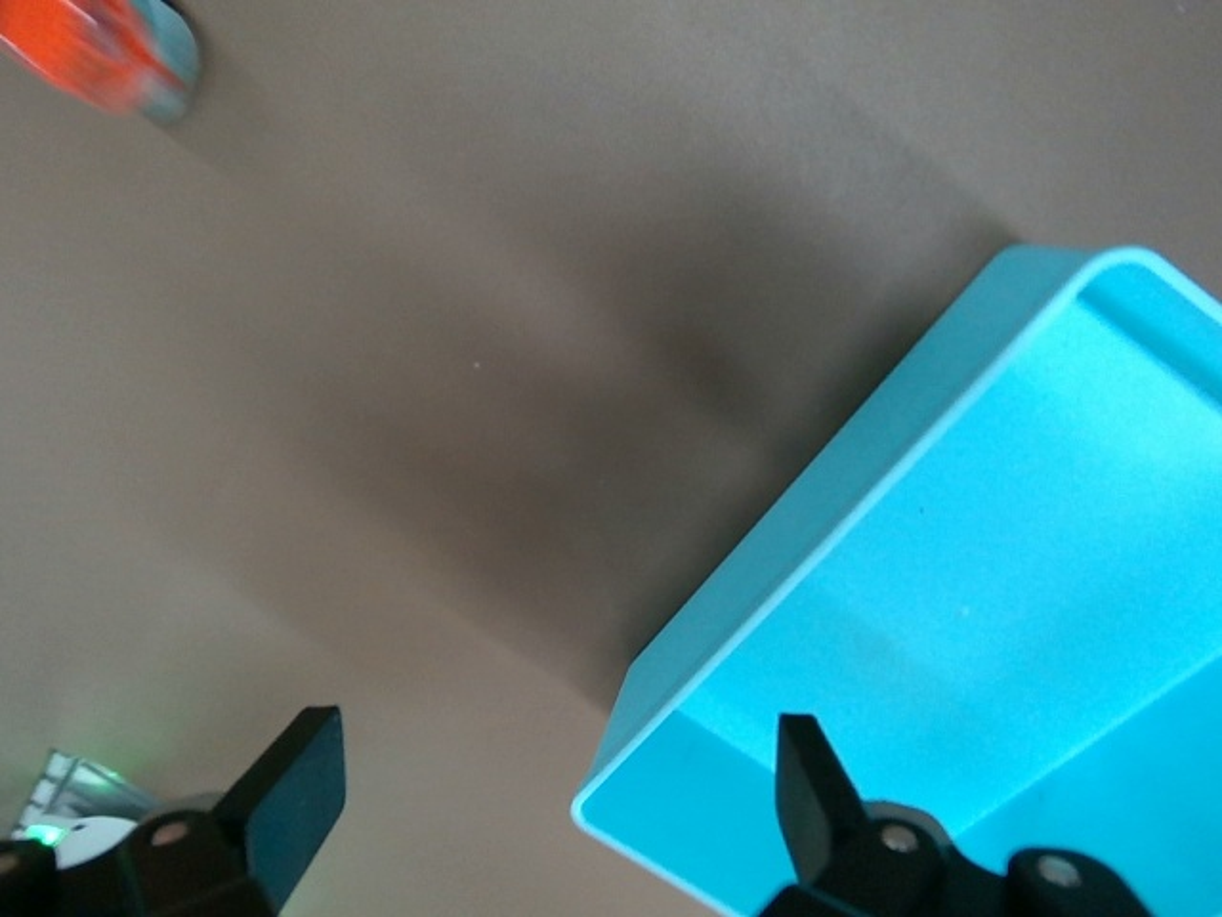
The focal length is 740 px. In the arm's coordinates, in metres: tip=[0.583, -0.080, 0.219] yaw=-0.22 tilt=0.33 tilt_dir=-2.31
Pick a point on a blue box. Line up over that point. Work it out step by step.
Blue box: at (982, 587)
Where the gripper would land: (662, 413)
Offset right in the picture ≈ 0.163 m
Offset up in the picture ≈ -0.084 m
Picture right, in the arm's axes = (cos(yaw), sin(yaw)) = (cos(-0.22), sin(-0.22)) = (0.976, -0.218)
Picture up, in the arm's axes = (-sin(yaw), cos(yaw)) = (0.218, 0.976)
Move = offset right * picture right + offset up * picture up = 0.163 * (0.976, -0.218) + (-0.084) * (0.218, 0.976) = (0.141, -0.118) m
Goal = tip + move = (0.583, -0.080) + (0.141, -0.118) = (0.724, -0.198) m
Distance to move = sqrt(0.141^2 + (-0.118)^2) = 0.184 m
Lined up to begin with (within 0.02 m)? 0.184 >= 0.02, so no
